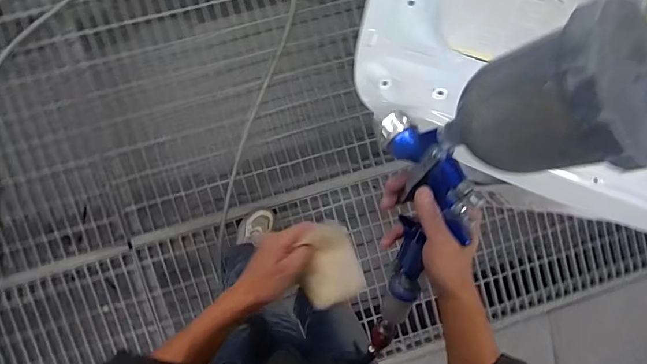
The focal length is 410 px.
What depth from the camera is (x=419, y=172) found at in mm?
389

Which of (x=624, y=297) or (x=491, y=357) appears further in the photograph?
(x=624, y=297)

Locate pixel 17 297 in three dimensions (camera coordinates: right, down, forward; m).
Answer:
(-0.999, 0.378, 1.323)

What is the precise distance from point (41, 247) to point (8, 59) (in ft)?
2.041

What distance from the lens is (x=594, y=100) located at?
21.8 cm

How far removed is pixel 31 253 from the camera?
52.74 inches

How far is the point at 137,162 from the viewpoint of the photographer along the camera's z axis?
53.88 inches

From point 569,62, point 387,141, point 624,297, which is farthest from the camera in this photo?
point 624,297

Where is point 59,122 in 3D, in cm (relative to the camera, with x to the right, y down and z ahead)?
(-87.1, -19.7, 133.7)

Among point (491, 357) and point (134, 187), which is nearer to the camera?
point (491, 357)

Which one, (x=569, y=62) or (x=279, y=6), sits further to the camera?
(x=279, y=6)

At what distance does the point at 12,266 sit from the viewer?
1.328 meters

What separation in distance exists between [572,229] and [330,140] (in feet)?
3.225

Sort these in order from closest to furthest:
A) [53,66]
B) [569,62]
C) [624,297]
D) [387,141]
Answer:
[569,62]
[387,141]
[53,66]
[624,297]

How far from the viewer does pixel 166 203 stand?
4.582 ft

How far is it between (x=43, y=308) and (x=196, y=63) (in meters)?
0.963

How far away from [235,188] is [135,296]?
0.503m

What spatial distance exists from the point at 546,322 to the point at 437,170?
1.493 meters

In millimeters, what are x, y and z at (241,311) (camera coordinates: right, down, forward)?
(-96, 151, 472)

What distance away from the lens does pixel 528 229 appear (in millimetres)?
1519

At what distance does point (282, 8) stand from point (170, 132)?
57.7cm

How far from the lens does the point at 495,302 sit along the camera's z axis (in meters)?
1.524

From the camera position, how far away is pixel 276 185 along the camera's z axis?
1466 mm
